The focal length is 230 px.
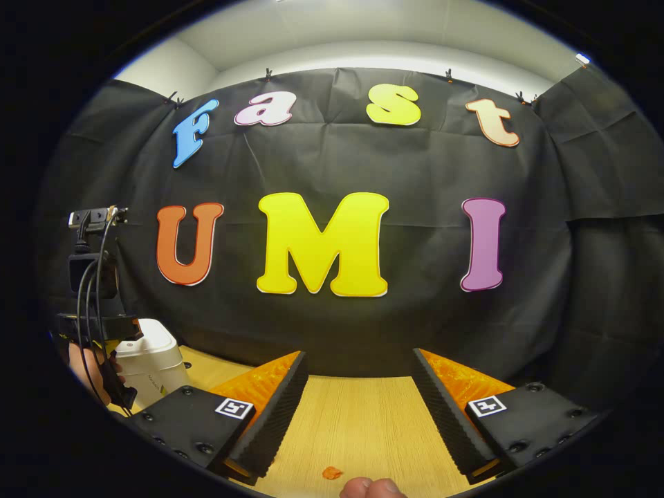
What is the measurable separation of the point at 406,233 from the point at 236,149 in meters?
0.612

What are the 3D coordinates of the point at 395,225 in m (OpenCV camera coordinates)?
(0.163, -0.071, 0.549)

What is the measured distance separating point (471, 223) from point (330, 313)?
0.482 metres

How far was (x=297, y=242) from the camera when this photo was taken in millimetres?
577

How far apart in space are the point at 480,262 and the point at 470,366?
17.14 inches

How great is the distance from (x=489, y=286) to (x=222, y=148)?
98.6 cm

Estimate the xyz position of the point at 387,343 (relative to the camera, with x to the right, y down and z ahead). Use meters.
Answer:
(0.155, 0.312, 0.574)

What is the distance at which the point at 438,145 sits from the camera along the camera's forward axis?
561 millimetres

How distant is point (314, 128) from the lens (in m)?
0.602

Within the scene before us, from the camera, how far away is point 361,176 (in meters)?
0.571

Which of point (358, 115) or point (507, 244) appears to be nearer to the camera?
point (507, 244)

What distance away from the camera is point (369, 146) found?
0.579 m

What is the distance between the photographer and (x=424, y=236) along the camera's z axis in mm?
541

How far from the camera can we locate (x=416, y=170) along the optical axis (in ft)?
1.829

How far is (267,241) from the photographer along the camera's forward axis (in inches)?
23.15
